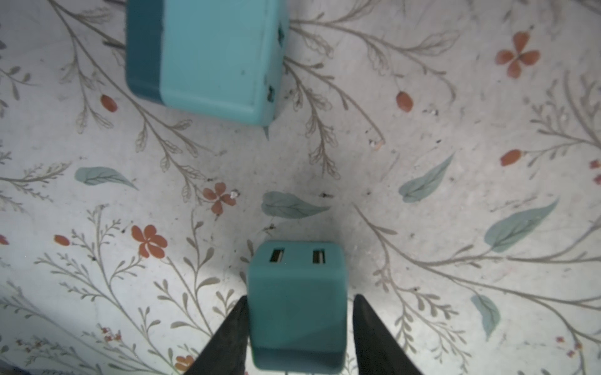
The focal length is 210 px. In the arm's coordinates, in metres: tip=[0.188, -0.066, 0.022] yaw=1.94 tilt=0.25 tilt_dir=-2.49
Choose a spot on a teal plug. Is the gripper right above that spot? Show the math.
Teal plug: pixel (296, 305)
Spot straight below the gripper: (299, 309)
Error right in the picture ~ -0.001 m
Error up in the picture ~ 0.012 m
Picture right, in the arm's axes = (cos(yaw), sin(yaw)) = (cos(1.94), sin(1.94)) = (-0.361, 0.933)
Picture up, in the arm's axes = (-sin(yaw), cos(yaw)) = (-0.933, -0.361)
Move = error right * picture right + error up * picture up = -0.001 * (-0.361, 0.933) + 0.012 * (-0.933, -0.361) = (-0.011, -0.005) m
New position = tip + move = (0.188, -0.066) + (-0.011, -0.005) = (0.177, -0.071) m
Length of the move = sqrt((-0.011)**2 + (-0.005)**2) = 0.012 m
Lined up (within 0.02 m)? 0.012 < 0.02, so yes
